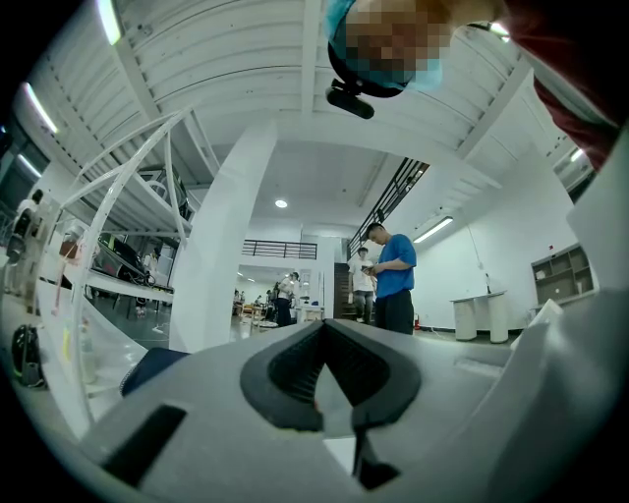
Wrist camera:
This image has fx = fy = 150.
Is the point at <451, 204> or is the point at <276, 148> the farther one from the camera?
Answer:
the point at <276, 148>
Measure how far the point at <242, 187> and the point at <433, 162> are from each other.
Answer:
2.07 metres
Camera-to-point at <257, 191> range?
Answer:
1.04 metres
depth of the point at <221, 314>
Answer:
0.65 metres
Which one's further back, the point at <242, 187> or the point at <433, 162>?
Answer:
the point at <433, 162>
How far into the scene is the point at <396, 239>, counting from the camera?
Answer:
1.22 metres
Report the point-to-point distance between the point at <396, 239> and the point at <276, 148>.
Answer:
4.74 metres
